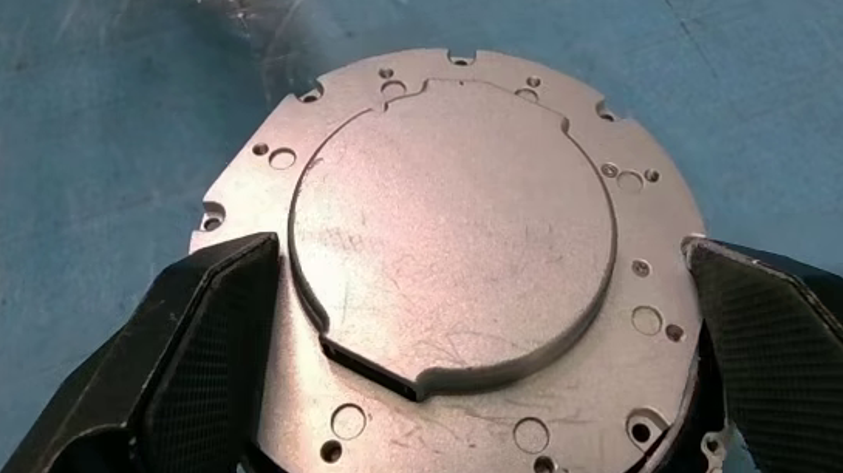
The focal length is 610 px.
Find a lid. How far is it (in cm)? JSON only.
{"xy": [453, 234], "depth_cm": 9.4}
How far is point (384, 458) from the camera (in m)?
0.078
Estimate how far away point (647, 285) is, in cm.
9.4
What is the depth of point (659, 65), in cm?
18.9
